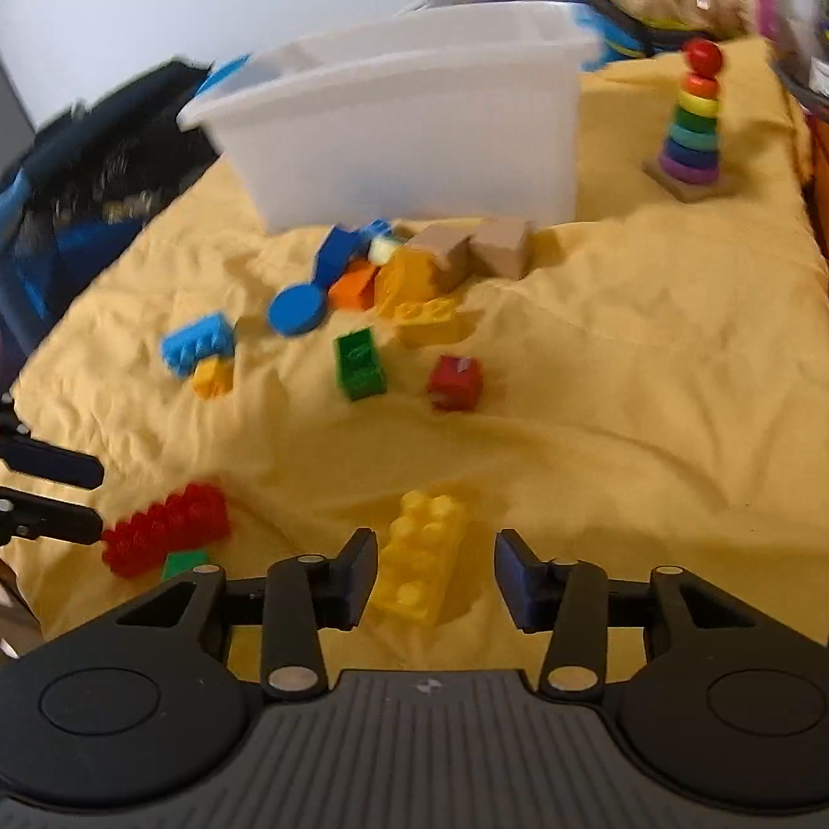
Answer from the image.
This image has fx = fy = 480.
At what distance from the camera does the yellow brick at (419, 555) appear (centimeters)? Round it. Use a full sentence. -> The distance between the lens and the yellow brick at (419, 555) is 17 centimeters.
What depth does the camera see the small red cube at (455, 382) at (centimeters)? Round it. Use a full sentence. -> Relative to the camera, the small red cube at (455, 382) sits at a depth of 21 centimeters.
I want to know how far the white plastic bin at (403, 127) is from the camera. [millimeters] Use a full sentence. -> In this image, the depth of the white plastic bin at (403, 127) is roughly 231 millimeters.
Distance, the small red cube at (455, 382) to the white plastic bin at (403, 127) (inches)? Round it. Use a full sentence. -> The white plastic bin at (403, 127) lies at a distance from the small red cube at (455, 382) of about 6 inches.
